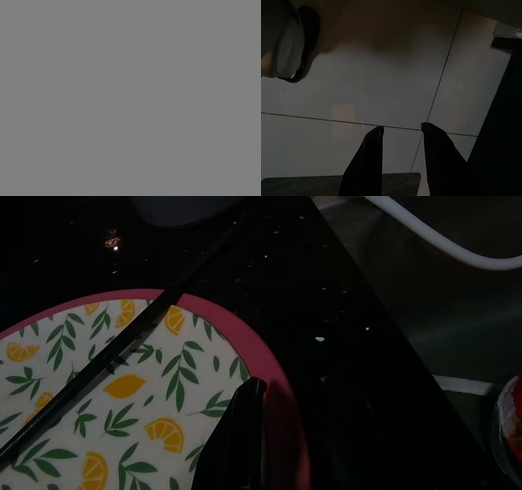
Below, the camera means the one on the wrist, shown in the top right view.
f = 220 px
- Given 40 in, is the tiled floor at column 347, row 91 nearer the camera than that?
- Yes
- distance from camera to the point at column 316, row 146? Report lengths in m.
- Approximately 0.638 m
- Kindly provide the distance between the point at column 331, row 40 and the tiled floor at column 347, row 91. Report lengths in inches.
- Approximately 5.6 in
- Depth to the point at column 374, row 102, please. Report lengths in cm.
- Approximately 63.3 cm
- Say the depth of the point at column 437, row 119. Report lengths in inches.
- Approximately 27.9 in
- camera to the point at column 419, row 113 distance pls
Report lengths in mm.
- Approximately 683 mm
